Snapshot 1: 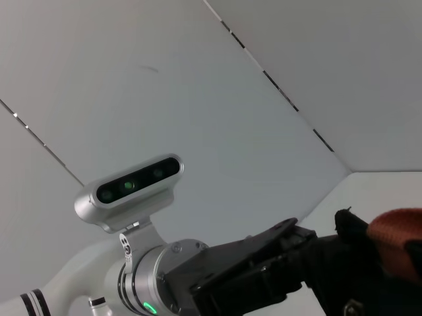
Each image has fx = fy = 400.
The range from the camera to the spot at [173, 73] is 0.764 metres.
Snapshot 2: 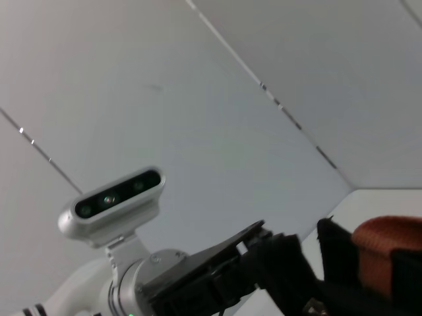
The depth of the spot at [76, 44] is 0.740 metres.
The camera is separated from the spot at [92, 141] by 0.737 metres.
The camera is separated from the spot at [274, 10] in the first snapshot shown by 0.640 metres.
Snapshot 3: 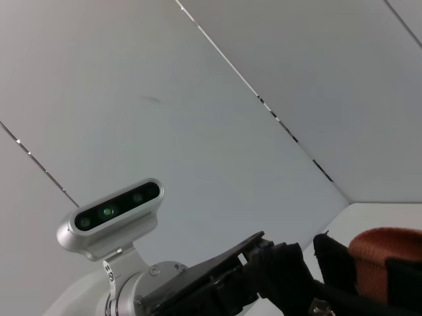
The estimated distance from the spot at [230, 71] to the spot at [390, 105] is 0.352 metres.
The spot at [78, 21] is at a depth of 0.753 metres.
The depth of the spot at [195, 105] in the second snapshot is 0.783 metres.
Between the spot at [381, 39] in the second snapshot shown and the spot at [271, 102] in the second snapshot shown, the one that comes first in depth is the spot at [381, 39] in the second snapshot shown.
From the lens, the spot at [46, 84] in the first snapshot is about 0.712 metres away.
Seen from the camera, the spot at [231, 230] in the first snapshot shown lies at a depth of 0.785 metres.
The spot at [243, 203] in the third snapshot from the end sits 0.792 metres from the camera.
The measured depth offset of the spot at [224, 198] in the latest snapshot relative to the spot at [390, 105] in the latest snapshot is 0.237 metres.
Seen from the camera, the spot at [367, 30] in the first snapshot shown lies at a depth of 0.521 metres.
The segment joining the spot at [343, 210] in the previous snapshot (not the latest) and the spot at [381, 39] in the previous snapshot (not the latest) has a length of 0.388 metres.
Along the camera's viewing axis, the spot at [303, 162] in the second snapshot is 0.824 metres out.
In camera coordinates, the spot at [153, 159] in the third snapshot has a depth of 0.764 metres.
